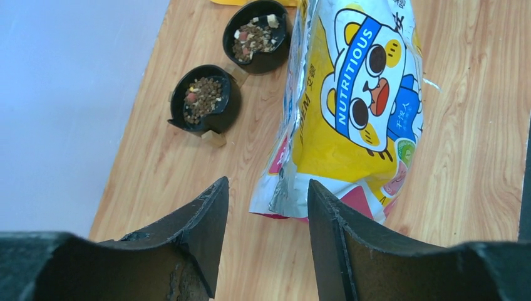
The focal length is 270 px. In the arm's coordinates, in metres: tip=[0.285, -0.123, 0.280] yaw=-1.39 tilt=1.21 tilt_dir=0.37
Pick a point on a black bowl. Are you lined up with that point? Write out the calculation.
Black bowl: at (216, 121)
Spot straight below the gripper: (349, 213)
Gap right in the picture ~ -0.199 m
Gap up in the picture ~ 0.149 m
Picture right, in the arm's axes = (cos(yaw), sin(yaw)) = (cos(-1.39), sin(-1.39)) = (0.180, -0.984)
Picture up, in the arm's axes = (-sin(yaw), cos(yaw)) = (0.984, 0.180)
Move = gap right * picture right + gap up * picture up = -0.199 * (0.180, -0.984) + 0.149 * (0.984, 0.180) = (0.111, 0.223) m
Goal = tip + move = (0.285, -0.123) + (0.111, 0.223) = (0.396, 0.100) m
Length of the move = sqrt(0.111**2 + 0.223**2) = 0.249 m
Lined up (within 0.02 m)? 0.249 >= 0.02, so no
